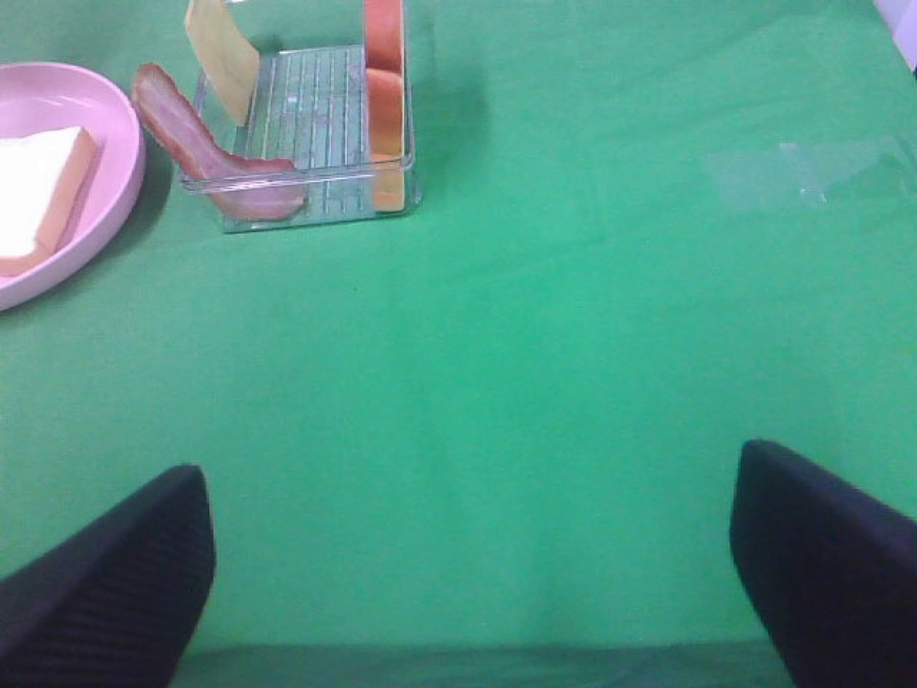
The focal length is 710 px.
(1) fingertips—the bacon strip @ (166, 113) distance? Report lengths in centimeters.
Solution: ~34.1 cm
